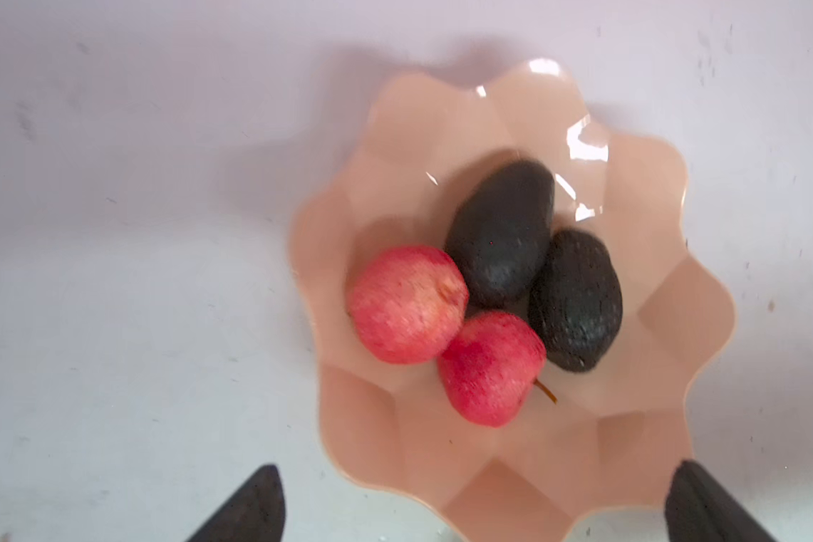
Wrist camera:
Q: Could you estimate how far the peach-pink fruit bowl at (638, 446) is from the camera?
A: Approx. 26.9 cm
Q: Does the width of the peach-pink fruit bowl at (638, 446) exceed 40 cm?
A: No
